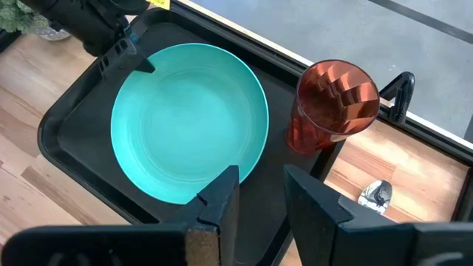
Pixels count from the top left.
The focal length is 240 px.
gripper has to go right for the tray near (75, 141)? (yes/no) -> no
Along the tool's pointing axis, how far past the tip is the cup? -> about 20.6 centimeters
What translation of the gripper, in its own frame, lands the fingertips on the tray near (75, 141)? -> 30.2 centimeters left, 10.3 centimeters down, 28.7 centimeters forward
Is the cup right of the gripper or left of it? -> right
